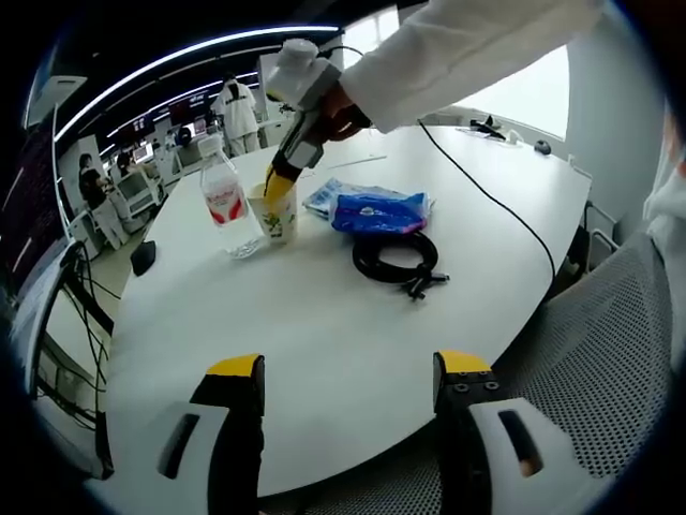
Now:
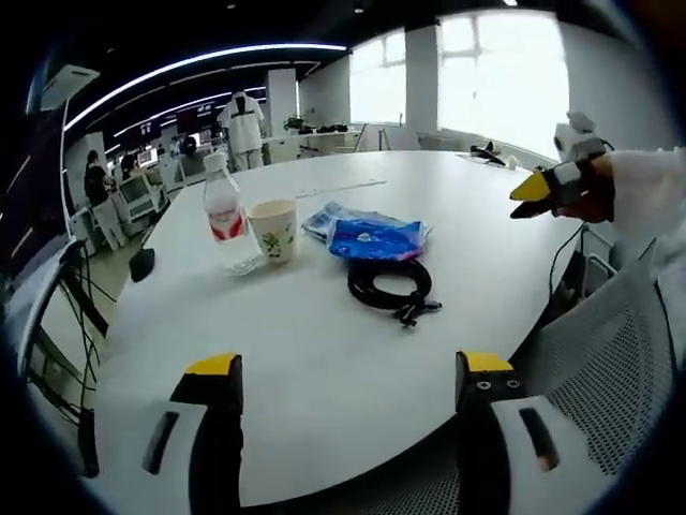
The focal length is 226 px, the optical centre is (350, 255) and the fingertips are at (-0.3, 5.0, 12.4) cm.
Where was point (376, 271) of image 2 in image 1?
[381, 245]
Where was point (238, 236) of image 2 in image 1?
[238, 218]
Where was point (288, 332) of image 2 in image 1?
[294, 312]
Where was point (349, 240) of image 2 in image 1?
[352, 215]
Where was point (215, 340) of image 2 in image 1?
[222, 328]
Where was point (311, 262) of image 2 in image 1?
[314, 239]
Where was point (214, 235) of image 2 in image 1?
[214, 219]
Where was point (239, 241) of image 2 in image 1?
[239, 224]
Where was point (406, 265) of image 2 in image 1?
[411, 237]
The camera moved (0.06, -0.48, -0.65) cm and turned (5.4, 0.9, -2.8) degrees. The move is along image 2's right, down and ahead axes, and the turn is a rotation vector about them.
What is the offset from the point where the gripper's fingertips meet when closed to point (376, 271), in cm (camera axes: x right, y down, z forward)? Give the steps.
Match in image 1: (381, 245)
Lens distortion: small
Without the rotation = (381, 245) rotated by (-5.4, -0.9, 2.8) degrees = (377, 268)
Disparity in y = 268 - 271 = -3 px, too small to triangulate
Depth by eye ≈ 30.8 cm
Right of the camera ≈ 3.7 cm
Down from the camera ≈ 2.2 cm
Offset = (right, down, depth) - fingertips = (3.7, 2.2, 30.8) - (-0.3, 5.0, 12.4) = (4.0, -2.8, 18.4) cm
Would the fingertips close on that exact spot? no
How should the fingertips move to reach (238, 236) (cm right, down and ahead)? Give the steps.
Match in image 1: (238, 218)
Lens distortion: small
Without the rotation = (238, 218) rotated by (-5.4, -0.9, 2.8) degrees = (236, 234)
Disparity in x = 236 - 238 = -2 px, too small to triangulate
Depth by eye ≈ 27.5 cm
Right of the camera ≈ -14.9 cm
Down from the camera ≈ -2.6 cm
Offset = (right, down, depth) - fingertips = (-14.9, -2.6, 27.5) - (-0.3, 5.0, 12.4) = (-14.6, -7.6, 15.1) cm
Would the fingertips close on that exact spot? no
